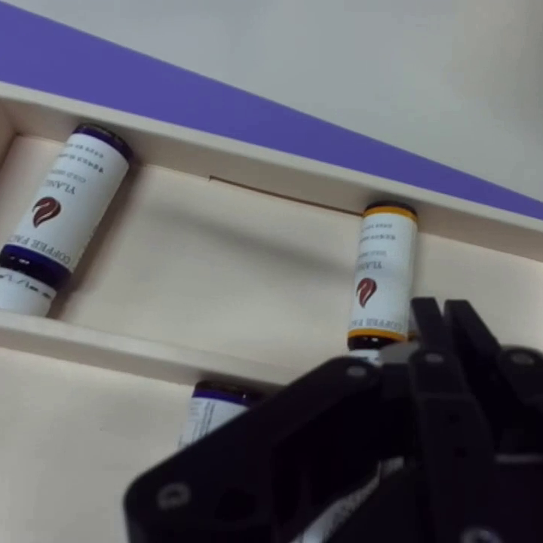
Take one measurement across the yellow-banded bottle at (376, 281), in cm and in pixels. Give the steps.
Actual size: about 2.3 cm
Edges: (355, 279), (413, 285)
Size in the image = sqrt((413 - 355)^2 + (285 - 279)^2) = 58 px
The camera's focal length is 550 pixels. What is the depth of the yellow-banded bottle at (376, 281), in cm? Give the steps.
Distance = focal length * actual size / size in the image = 550 * 2.3 / 58 = 21.8 cm
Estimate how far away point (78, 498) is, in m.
0.188
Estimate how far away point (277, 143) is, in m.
0.258
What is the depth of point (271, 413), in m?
0.105
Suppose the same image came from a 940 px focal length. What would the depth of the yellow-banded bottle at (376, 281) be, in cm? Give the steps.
Distance = focal length * actual size / size in the image = 940 * 2.3 / 58 = 37.3 cm
